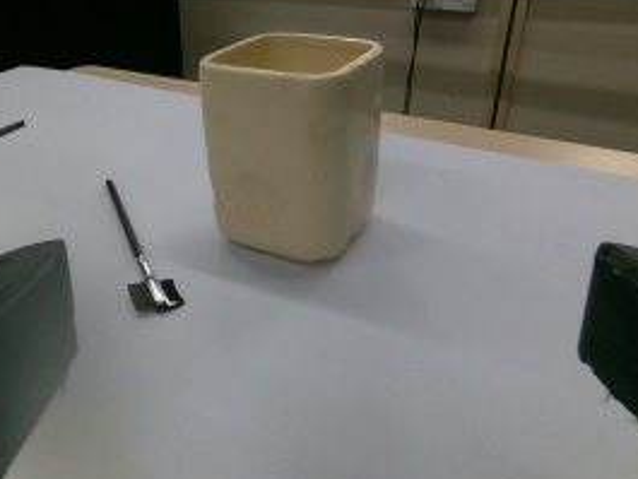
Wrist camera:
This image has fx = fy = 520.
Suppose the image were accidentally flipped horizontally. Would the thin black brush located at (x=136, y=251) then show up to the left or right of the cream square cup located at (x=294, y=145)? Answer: right
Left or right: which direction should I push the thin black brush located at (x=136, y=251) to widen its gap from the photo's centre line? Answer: left
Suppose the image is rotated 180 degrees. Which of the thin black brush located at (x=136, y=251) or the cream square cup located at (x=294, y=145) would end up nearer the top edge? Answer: the thin black brush
